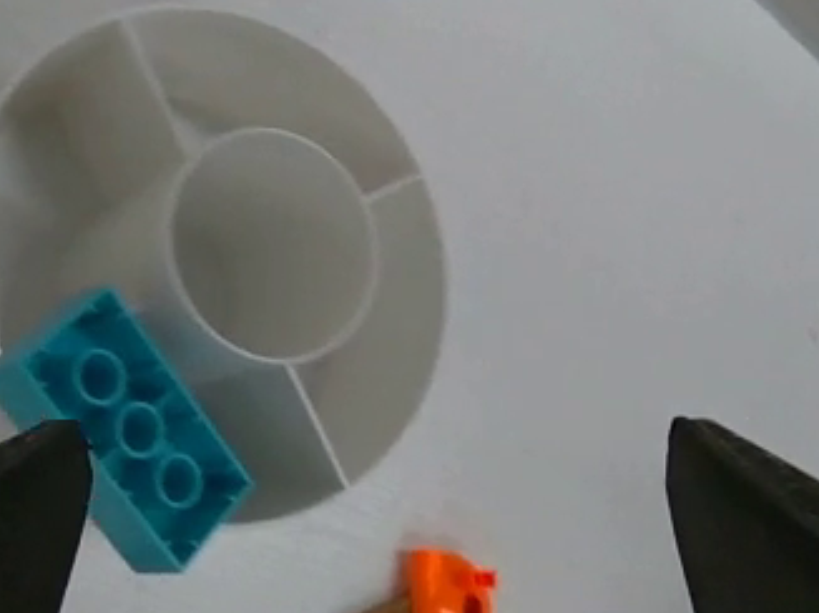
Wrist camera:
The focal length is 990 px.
When listing objects in order starting from the image's left edge, does the teal lego brick at (169,481) come after or before the gripper?
[a] before
[b] after

a

If a marble started at the teal lego brick at (169,481) and rolled straight toward the left edge of the photo, would it cross the photo's centre line?
[a] yes
[b] no

b

